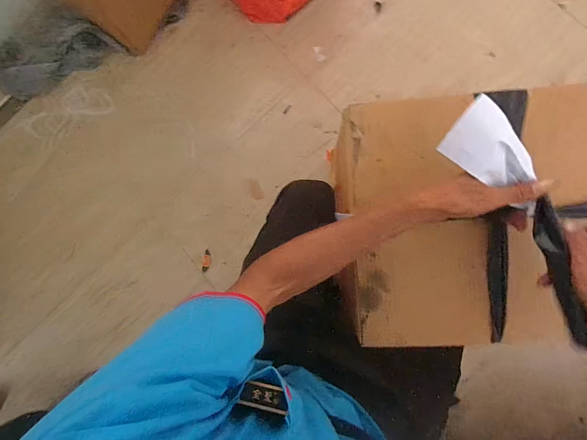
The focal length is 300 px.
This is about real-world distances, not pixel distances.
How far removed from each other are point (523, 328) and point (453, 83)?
63.3 centimetres

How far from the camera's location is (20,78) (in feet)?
2.907

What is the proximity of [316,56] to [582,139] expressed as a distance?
0.638 m

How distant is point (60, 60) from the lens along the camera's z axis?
0.982m

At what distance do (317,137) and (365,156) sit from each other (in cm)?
38.9

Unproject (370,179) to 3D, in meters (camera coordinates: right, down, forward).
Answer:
(0.116, -0.061, 0.446)

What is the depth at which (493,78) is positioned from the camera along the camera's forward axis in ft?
2.488

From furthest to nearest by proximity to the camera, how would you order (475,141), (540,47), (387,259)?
(540,47), (387,259), (475,141)

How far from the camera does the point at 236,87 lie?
871 mm

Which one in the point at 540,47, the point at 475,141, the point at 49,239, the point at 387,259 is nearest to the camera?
the point at 475,141

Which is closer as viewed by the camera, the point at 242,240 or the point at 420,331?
the point at 420,331

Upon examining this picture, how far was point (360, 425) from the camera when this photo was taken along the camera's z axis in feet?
1.537

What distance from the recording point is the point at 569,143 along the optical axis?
42.6cm

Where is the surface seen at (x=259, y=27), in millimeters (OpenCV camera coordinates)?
(-97, -556, 857)

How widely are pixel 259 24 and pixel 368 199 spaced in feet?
2.307

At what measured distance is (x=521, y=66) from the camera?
2.457 feet

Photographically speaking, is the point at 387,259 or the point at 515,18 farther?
the point at 515,18

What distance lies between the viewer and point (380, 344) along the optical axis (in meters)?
0.442

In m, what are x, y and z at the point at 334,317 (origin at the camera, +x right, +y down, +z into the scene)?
(0.083, 0.198, 0.602)

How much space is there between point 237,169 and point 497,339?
0.684m

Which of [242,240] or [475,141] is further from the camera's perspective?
[242,240]

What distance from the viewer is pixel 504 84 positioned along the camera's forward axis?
0.758 m

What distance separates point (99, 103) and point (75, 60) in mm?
304
